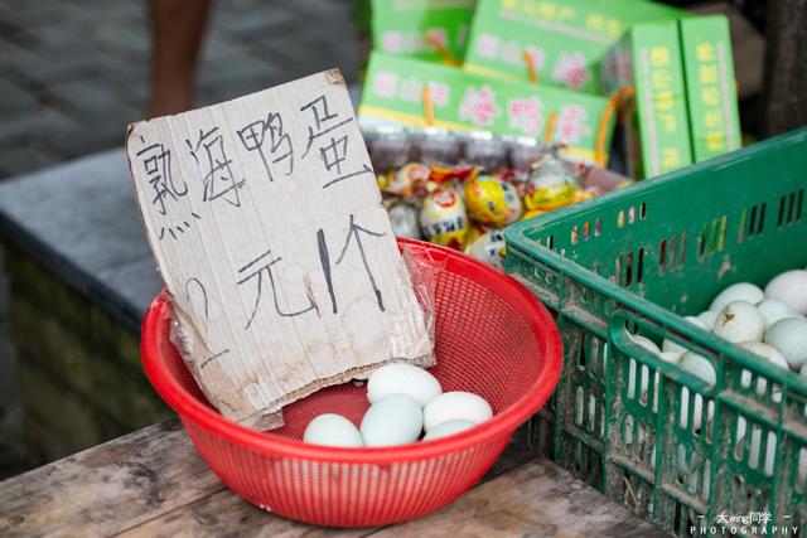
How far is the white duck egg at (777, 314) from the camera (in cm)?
193.6
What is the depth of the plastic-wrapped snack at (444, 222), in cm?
222.1
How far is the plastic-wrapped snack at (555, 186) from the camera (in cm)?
222.5
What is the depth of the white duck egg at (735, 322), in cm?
184.4
